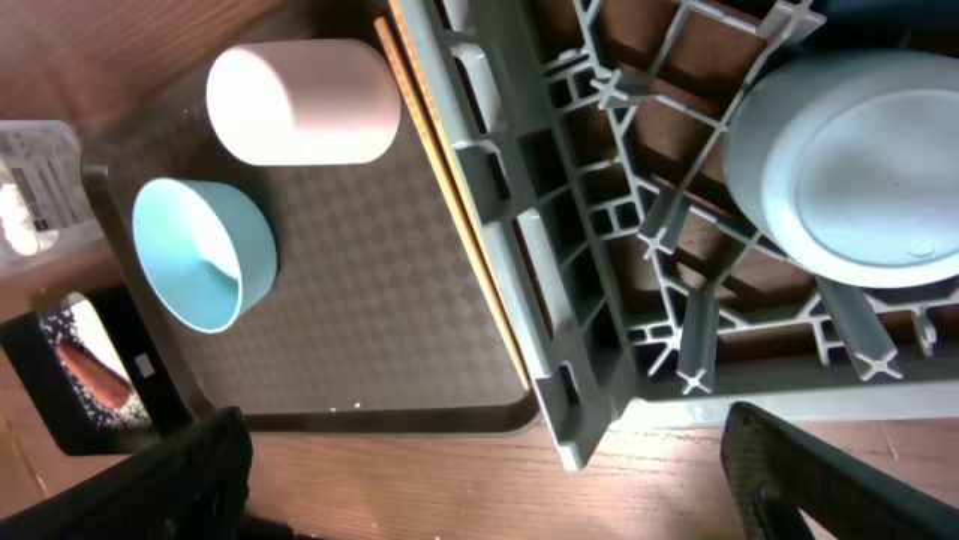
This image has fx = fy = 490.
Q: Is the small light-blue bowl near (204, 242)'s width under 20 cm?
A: Yes.
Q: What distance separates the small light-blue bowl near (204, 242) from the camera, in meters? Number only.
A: 0.409
